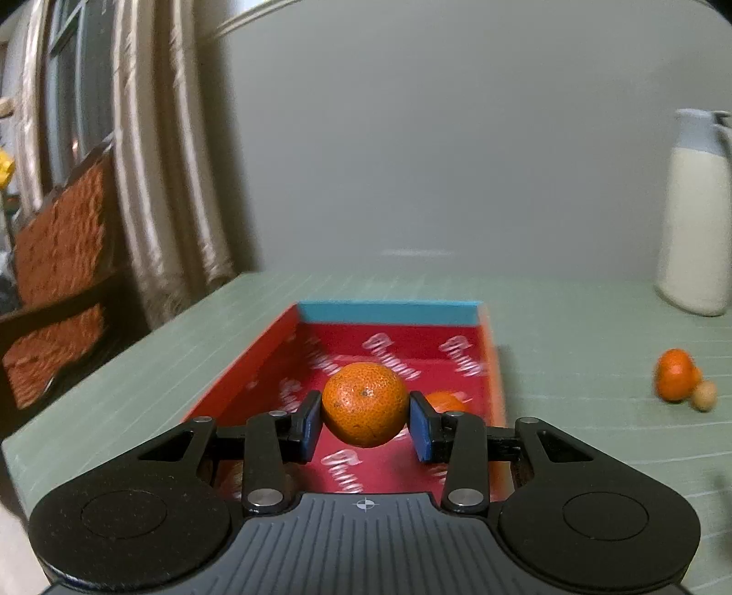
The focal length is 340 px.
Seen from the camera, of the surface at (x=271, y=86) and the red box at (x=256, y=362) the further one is the surface at (x=271, y=86).
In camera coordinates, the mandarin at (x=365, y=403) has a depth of 13.8 cm.
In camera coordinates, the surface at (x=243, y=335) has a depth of 41.1 cm.
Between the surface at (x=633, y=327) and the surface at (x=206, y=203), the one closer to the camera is the surface at (x=633, y=327).
